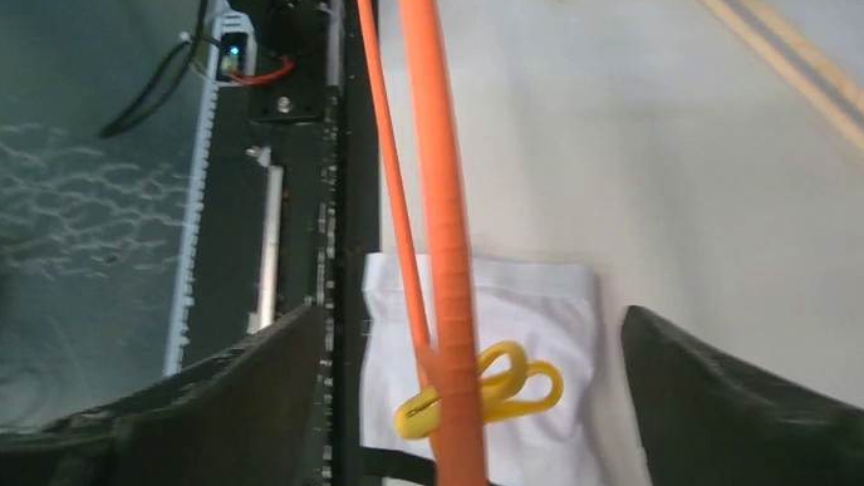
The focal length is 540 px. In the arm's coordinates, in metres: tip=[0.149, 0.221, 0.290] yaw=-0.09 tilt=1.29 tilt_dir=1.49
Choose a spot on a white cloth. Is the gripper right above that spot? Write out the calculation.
White cloth: at (534, 299)
Going straight down, the gripper lands at: (472, 317)
Gap right in the image ≈ 0.037 m
Gap up in the image ≈ 0.086 m
Image right, in the arm's axes = (cos(yaw), sin(yaw)) = (cos(-0.09), sin(-0.09)) = (0.996, -0.090)
Image up, in the arm's axes = (-sin(yaw), cos(yaw)) = (0.090, 0.996)
Move = gap right × image right + gap up × image up = 0.037 × (0.996, -0.090) + 0.086 × (0.090, 0.996) = (0.045, 0.082) m
New position = tip + move = (0.149, 0.221) + (0.045, 0.082) = (0.194, 0.303) m
Distance to move = √(0.045² + 0.082²) = 0.094 m
Lined up (within 0.02 m)? 0.094 ≥ 0.02, so no
